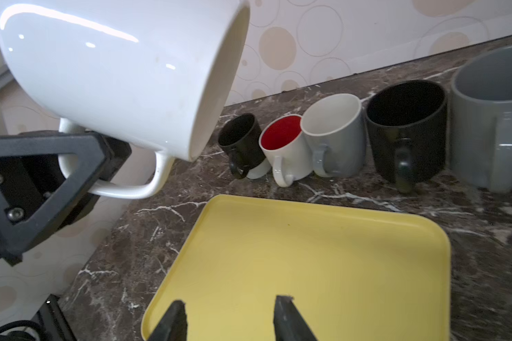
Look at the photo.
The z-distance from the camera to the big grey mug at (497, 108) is one hundred ninety-seven millimetres.
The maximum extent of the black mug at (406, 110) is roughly one hundred twenty-one millimetres.
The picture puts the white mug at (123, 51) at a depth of eighty-seven millimetres.
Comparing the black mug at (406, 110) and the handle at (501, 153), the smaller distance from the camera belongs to the handle.
